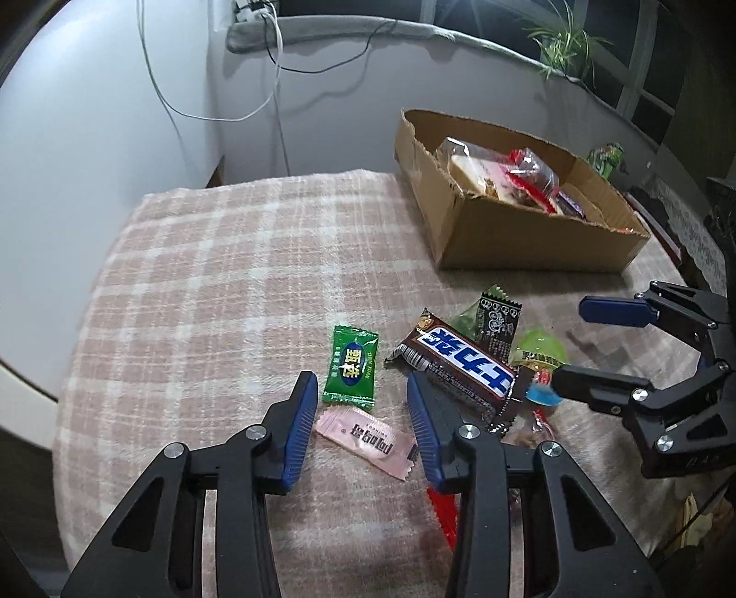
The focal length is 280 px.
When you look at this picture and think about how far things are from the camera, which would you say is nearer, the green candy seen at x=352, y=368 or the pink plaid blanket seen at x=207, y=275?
the green candy
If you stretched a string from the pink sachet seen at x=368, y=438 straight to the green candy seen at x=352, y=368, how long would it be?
3.7 cm
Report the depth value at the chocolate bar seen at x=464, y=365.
13.0 cm
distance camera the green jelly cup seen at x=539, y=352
13.9 cm
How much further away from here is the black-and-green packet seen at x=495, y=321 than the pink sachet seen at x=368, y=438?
3.4 cm
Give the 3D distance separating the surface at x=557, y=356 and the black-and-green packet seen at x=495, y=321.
4.6 cm
